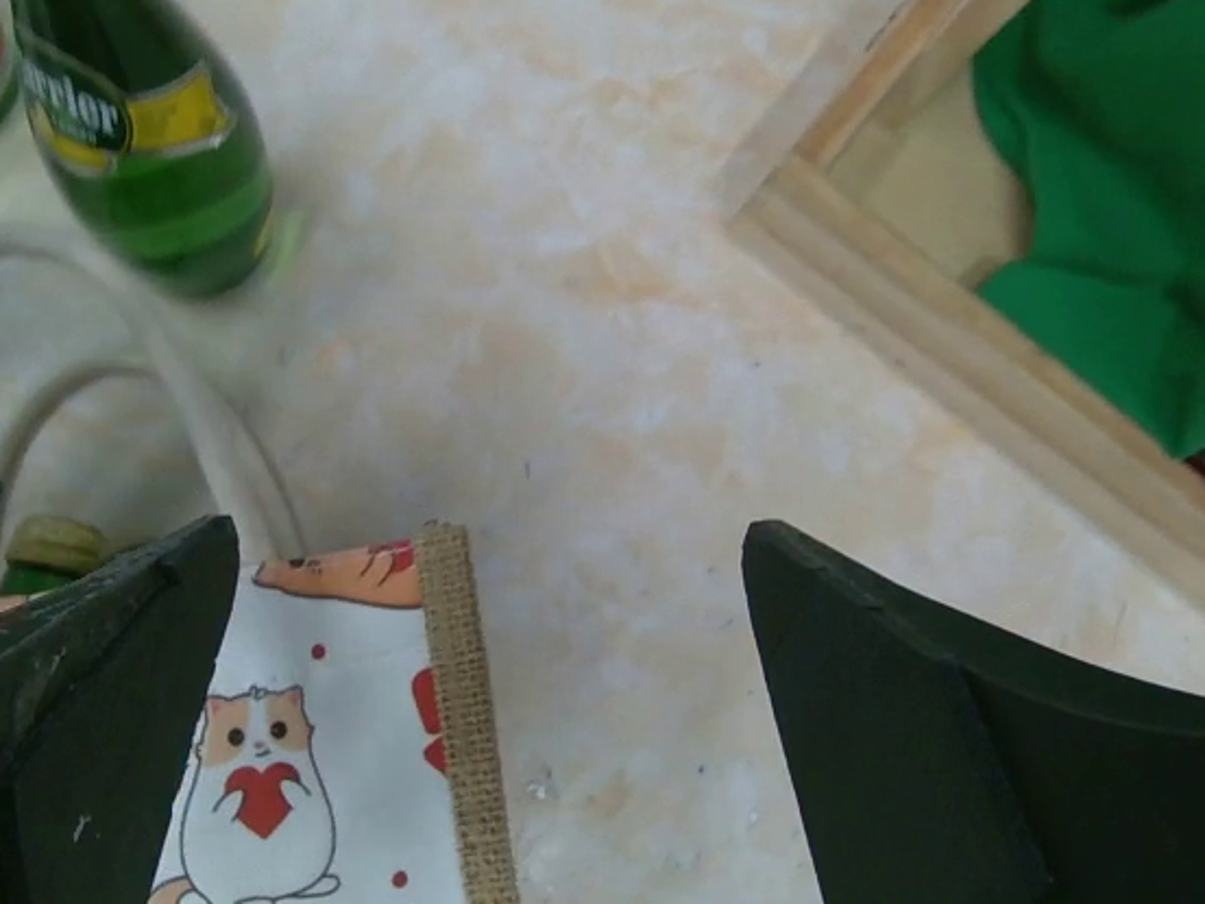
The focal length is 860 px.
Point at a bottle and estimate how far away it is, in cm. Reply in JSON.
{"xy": [147, 131], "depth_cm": 22.8}
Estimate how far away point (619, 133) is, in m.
0.382
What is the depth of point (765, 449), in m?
0.357
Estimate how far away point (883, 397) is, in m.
0.371
